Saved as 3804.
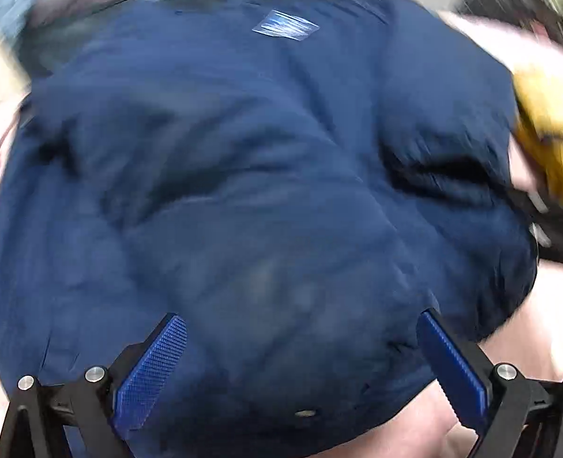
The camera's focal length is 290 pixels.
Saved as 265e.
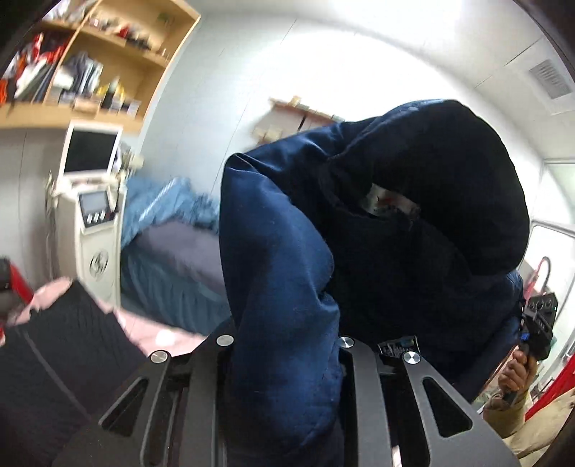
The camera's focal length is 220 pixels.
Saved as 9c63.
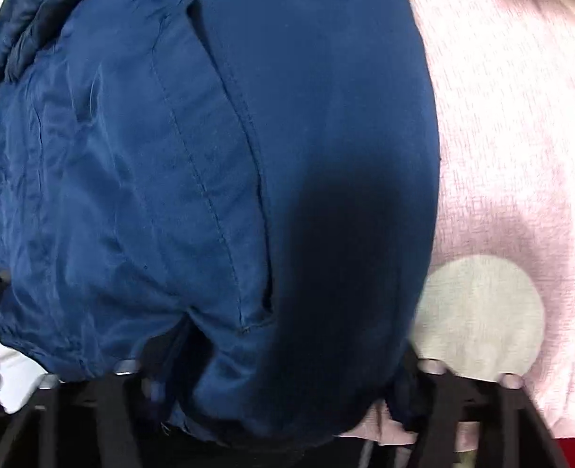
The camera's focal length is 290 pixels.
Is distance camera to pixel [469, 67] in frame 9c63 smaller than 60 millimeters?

No

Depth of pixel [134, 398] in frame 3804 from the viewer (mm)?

66

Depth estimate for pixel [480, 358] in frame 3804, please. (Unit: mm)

67

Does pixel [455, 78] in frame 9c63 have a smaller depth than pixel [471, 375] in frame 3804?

No

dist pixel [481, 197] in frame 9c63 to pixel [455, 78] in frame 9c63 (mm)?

45

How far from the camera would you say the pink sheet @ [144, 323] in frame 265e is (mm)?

621

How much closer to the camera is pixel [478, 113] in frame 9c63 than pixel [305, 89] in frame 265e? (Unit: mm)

1351

